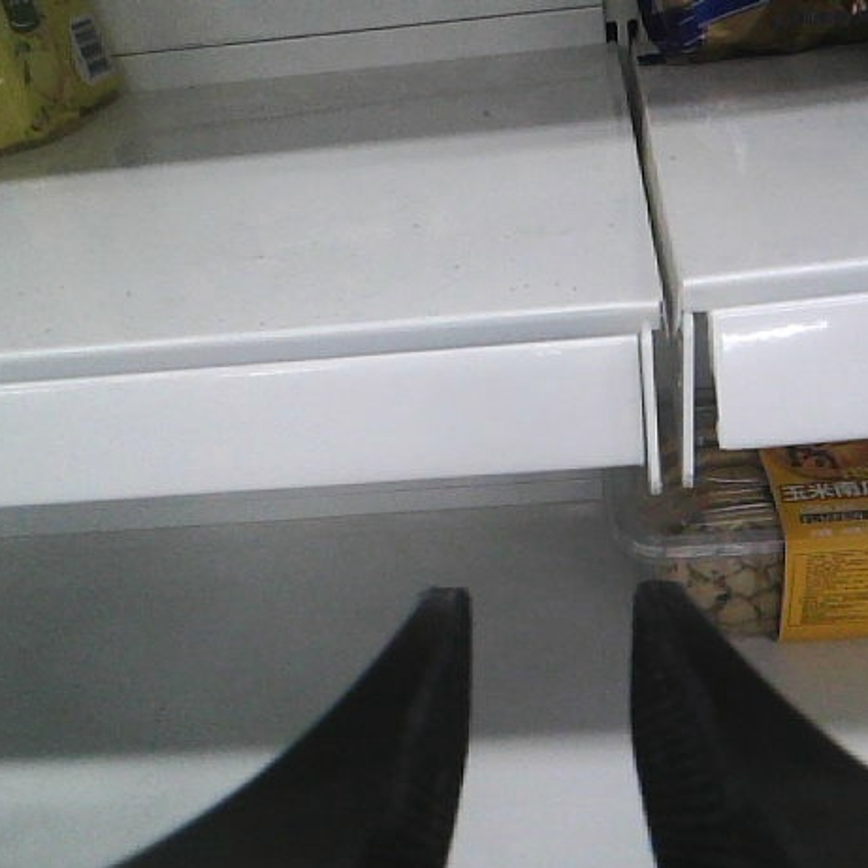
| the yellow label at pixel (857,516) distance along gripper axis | 30.3 centimetres |
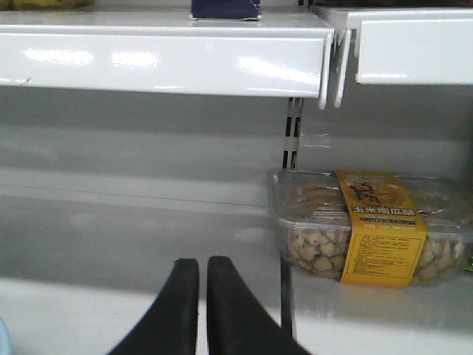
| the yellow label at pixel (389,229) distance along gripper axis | 28.5 centimetres |
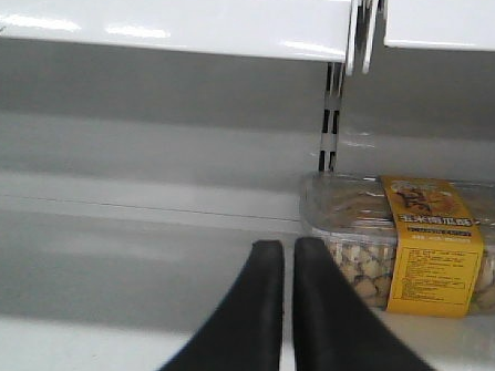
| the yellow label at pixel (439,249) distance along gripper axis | 30.3 centimetres |
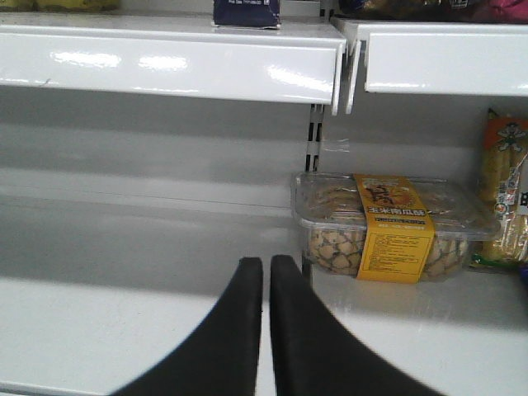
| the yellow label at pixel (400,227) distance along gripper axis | 30.1 centimetres |
